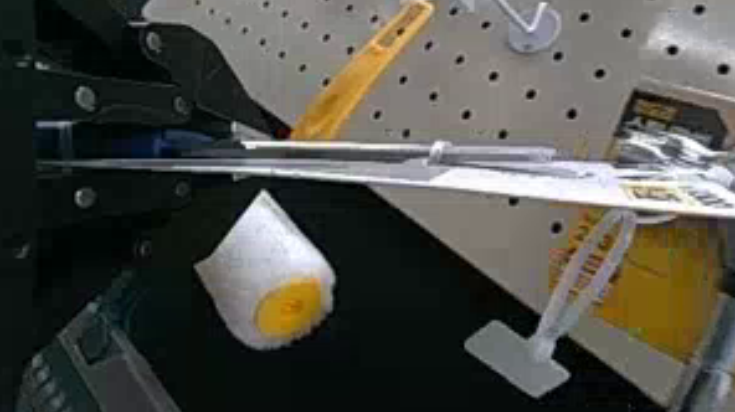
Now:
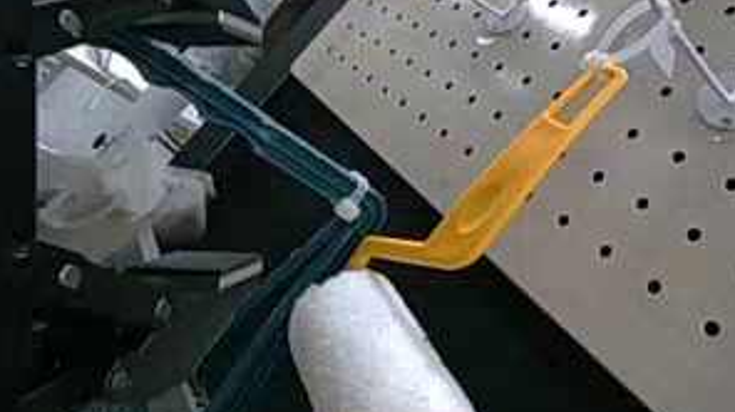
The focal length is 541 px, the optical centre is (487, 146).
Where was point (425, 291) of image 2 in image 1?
[295, 206]
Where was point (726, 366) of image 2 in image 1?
[521, 224]
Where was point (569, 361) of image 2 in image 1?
[414, 241]
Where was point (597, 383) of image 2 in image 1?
[435, 254]
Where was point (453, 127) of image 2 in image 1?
[309, 62]
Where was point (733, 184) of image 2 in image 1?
[532, 93]
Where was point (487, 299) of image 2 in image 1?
[348, 204]
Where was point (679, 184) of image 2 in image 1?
[493, 98]
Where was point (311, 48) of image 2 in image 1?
out of view
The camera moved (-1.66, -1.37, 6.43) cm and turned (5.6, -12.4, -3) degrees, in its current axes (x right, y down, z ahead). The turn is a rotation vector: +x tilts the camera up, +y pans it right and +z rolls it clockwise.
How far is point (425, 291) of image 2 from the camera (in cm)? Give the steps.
Match in image 1: (295, 206)
Lens distortion: small
Corrected for the turn = (295, 206) rotated by (-5.6, 12.4, 3) degrees = (413, 249)
Disparity in y = 249 - 291 = -42 px
Pixels from centre = 249 - 146 = 103 px
Depth = (focal length * move down - pixels from centre * move ahead) / disparity = (541 * (-1.37) - 103 * 6.43) / (-42) = (-741.17 - 662.29) / (-42) = -1403.46 / (-42) = 33.4 cm
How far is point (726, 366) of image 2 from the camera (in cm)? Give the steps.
Match in image 1: (521, 224)
Lens distortion: small
Corrected for the turn = (521, 224) rotated by (-5.6, 12.4, 3) degrees = (638, 288)
Disparity in x = 638 - 726 = -88 px
Pixels from centre = 638 - 487 = 151 px
Depth = (focal length * move right - pixels from centre * move ahead) / disparity = (541 * (-1.66) - 151 * 6.43) / (-88) = (-898.06 - 970.93) / (-88) = -1868.99 / (-88) = 21.2 cm
